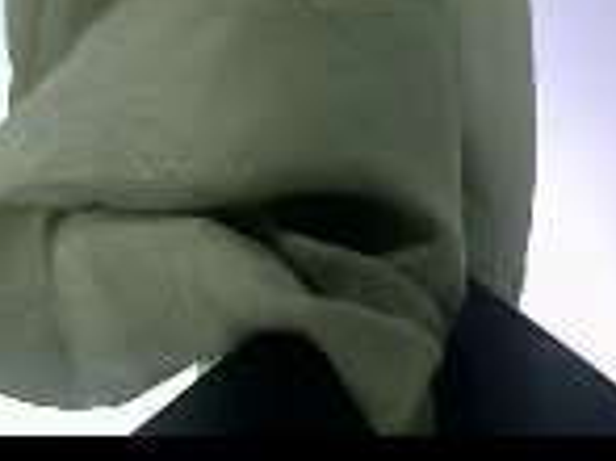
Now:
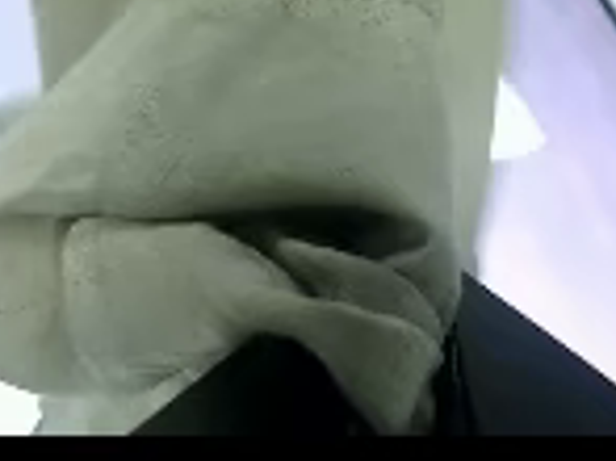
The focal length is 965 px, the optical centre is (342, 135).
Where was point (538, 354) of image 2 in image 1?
on the gripper
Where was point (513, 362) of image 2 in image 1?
on the gripper
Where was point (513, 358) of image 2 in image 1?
on the gripper
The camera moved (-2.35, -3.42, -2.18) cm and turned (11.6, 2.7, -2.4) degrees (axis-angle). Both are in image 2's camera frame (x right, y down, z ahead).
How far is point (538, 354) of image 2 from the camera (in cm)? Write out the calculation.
In image 1: it moves with the camera, so can't triangulate
Depth by eye: about 12.7 cm
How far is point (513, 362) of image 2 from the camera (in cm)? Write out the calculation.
In image 1: it moves with the camera, so can't triangulate
Depth by eye: about 12.2 cm
